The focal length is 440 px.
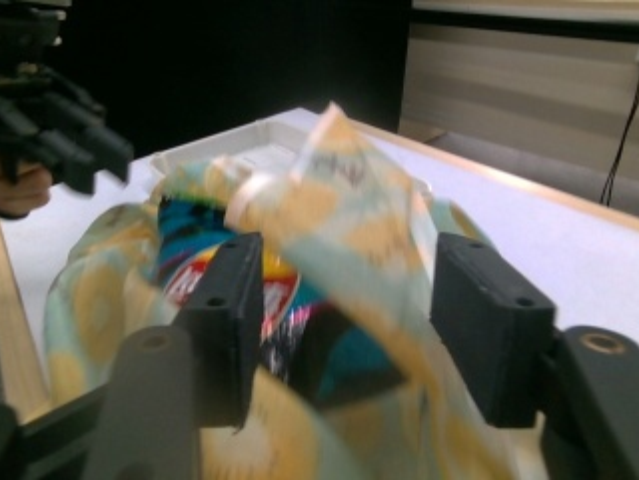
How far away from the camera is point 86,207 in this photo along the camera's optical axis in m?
0.55

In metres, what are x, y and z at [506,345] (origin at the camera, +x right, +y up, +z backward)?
(0.030, -0.017, -0.071)

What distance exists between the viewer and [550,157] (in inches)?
59.62

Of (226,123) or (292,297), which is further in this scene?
(226,123)

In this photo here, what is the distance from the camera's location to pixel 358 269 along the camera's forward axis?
0.470 ft

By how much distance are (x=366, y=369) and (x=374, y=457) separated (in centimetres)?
3.3

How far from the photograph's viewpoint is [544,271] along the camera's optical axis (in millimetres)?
388

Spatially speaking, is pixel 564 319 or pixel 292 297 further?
pixel 564 319

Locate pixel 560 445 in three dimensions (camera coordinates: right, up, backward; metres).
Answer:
(0.036, -0.031, -0.066)

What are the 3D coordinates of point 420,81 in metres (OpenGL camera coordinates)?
(0.403, 0.636, -1.744)

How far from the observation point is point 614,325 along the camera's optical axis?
1.088ft

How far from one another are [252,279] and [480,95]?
5.636 ft

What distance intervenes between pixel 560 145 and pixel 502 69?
1.070 ft

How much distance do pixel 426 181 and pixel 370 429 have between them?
42.9 cm

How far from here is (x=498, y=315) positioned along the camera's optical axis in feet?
0.24

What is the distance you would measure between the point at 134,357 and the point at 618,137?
1621 mm

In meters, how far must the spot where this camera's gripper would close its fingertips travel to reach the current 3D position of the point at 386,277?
0.03

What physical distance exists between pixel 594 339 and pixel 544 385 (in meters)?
0.01

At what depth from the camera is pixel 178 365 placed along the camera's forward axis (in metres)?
0.06

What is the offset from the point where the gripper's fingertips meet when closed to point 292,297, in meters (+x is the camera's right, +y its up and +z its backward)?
(-0.016, -0.013, -0.037)

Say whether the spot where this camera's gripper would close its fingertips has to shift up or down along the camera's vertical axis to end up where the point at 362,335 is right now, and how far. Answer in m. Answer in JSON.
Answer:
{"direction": "down", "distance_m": 0.024}

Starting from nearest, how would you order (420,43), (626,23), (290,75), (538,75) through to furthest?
(626,23)
(290,75)
(538,75)
(420,43)

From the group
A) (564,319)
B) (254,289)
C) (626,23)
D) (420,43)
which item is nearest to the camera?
(254,289)

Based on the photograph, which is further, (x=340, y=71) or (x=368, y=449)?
(x=340, y=71)

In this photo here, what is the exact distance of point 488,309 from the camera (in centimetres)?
7.6

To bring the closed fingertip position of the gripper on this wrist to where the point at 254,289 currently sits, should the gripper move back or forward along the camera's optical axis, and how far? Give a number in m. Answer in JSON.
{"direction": "back", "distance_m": 0.022}

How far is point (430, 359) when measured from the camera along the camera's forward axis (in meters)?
0.13
